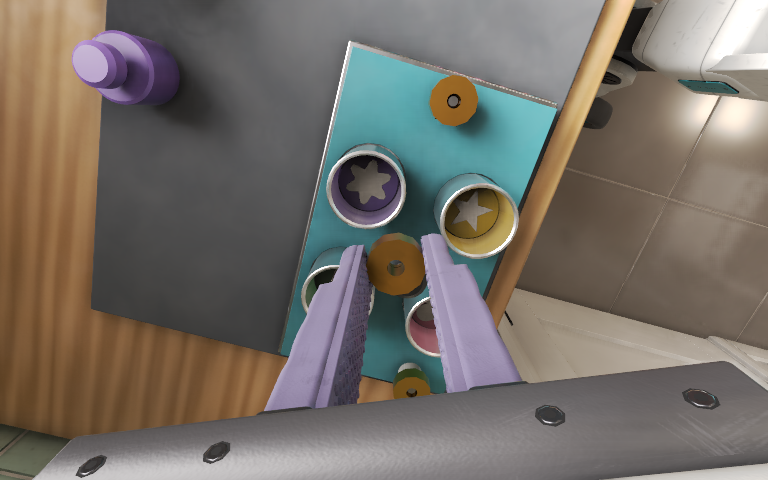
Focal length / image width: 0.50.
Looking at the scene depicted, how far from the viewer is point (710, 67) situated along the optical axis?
472mm

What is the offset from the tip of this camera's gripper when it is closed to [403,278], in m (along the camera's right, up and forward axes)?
(0.003, -0.008, -0.011)

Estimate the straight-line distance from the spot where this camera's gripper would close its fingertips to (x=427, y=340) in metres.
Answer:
0.119

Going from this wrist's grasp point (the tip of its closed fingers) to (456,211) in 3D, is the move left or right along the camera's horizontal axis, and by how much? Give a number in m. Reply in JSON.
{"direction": "right", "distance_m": 0.046}

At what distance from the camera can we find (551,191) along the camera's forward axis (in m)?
0.320

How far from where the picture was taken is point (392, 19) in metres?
0.273

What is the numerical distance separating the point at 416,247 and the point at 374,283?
1.11 inches

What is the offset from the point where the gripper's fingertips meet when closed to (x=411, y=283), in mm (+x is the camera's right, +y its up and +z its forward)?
(7, -11, -10)

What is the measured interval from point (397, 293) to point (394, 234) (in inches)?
1.17

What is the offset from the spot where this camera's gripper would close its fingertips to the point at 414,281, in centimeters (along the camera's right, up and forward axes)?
(0.9, -1.0, -1.0)

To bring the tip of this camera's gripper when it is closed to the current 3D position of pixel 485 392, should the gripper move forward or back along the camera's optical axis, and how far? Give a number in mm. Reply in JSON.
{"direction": "back", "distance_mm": 134}

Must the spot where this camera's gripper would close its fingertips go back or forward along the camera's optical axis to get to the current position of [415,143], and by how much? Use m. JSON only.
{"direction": "forward", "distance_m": 0.069}

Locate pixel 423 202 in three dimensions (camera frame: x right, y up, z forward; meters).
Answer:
(0.029, 0.027, 0.290)

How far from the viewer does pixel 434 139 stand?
0.905ft

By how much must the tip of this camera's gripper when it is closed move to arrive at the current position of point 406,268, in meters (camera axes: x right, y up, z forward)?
(0.005, -0.003, -0.013)

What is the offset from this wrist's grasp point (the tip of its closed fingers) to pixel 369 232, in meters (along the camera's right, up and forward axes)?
(-0.017, 0.017, 0.090)

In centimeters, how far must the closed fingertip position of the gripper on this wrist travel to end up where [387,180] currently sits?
9.0

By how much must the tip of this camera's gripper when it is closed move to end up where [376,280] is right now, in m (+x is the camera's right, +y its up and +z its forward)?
(-0.010, -0.009, -0.010)

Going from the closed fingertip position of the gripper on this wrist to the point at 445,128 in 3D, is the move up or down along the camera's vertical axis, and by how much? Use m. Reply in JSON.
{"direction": "up", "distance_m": 0.088}

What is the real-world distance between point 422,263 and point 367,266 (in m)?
0.027
